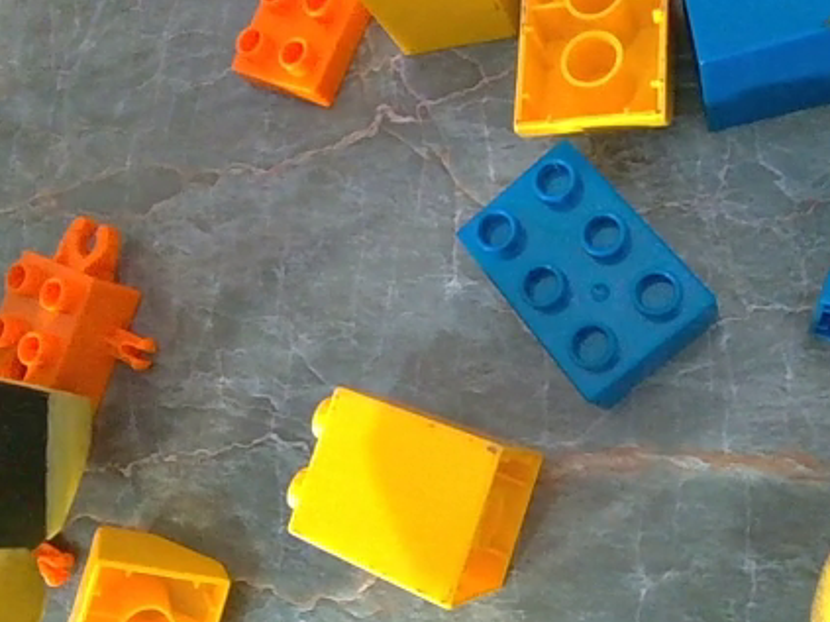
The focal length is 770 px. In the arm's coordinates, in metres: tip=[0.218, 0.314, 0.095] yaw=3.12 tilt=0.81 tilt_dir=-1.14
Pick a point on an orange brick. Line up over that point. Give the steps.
Orange brick: at (295, 50)
Where the gripper would land: (585, 549)
Error right in the image ≈ -0.069 m
Error up in the image ≈ 0.129 m
Image right, in the arm's axes = (cos(yaw), sin(yaw)) = (cos(3.12), sin(3.12)) = (-1.000, 0.022)
Image up, in the arm's axes = (-sin(yaw), cos(yaw)) = (-0.022, -1.000)
Move = error right · image right + error up · image up = -0.069 · (-1.000, 0.022) + 0.129 · (-0.022, -1.000) = (0.066, -0.131) m
Goal = tip + move = (0.218, 0.314) + (0.066, -0.131) = (0.284, 0.183) m
Distance to move = √(0.066² + (-0.131)²) = 0.147 m
Lined up before the move (within 0.02 m)? 0.147 ≥ 0.02, so no
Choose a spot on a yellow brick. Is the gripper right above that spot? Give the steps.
Yellow brick: at (413, 497)
Where the gripper would land: (585, 549)
Error right in the image ≈ -0.025 m
Error up in the image ≈ 0.010 m
Image right, in the arm's axes = (cos(yaw), sin(yaw)) = (cos(3.12), sin(3.12)) = (-1.000, 0.022)
Image up, in the arm's axes = (-sin(yaw), cos(yaw)) = (-0.022, -1.000)
Move = error right · image right + error up · image up = -0.025 · (-1.000, 0.022) + 0.010 · (-0.022, -1.000) = (0.025, -0.011) m
Goal = tip + move = (0.218, 0.314) + (0.025, -0.011) = (0.243, 0.303) m
Distance to move = √(0.025² + (-0.011)²) = 0.027 m
Lined up (within 0.02 m)? 0.027 ≥ 0.02, so no
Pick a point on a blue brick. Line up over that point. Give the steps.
Blue brick: at (609, 301)
Where the gripper would land: (585, 549)
Error right in the image ≈ 0.012 m
Error up in the image ≈ 0.048 m
Image right, in the arm's axes = (cos(yaw), sin(yaw)) = (cos(3.12), sin(3.12)) = (-1.000, 0.022)
Image up, in the arm's axes = (-sin(yaw), cos(yaw)) = (-0.022, -1.000)
Move = error right · image right + error up · image up = 0.012 · (-1.000, 0.022) + 0.048 · (-0.022, -1.000) = (-0.013, -0.048) m
Goal = tip + move = (0.218, 0.314) + (-0.013, -0.048) = (0.205, 0.266) m
Distance to move = √((-0.013)² + (-0.048)²) = 0.050 m
Lined up before the move (within 0.02 m)? 0.050 ≥ 0.02, so no
